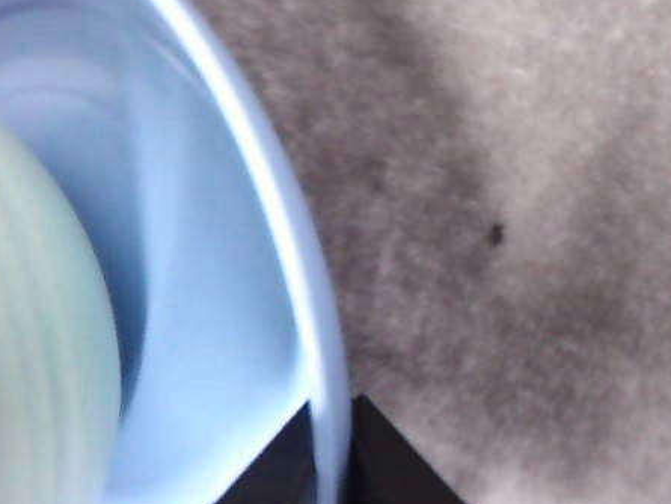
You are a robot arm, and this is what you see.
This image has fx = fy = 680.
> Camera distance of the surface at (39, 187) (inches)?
4.9 inches
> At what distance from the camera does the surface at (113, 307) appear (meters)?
0.153 meters
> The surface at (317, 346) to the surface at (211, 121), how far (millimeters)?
51 millimeters
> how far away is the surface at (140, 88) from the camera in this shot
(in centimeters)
13.9 centimeters
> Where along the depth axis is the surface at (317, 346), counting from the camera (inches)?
4.2 inches
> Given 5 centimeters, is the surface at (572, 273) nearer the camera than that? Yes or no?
no
